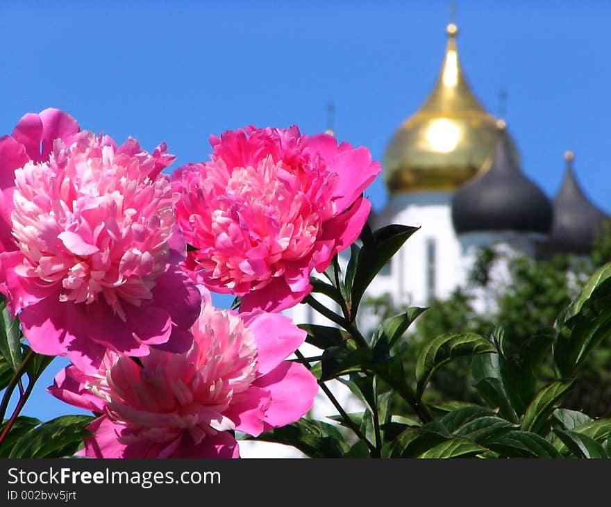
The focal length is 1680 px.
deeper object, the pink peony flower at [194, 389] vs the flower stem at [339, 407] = flower stem
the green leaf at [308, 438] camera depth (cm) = 106.5
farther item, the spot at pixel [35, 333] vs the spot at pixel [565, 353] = spot at pixel [565, 353]
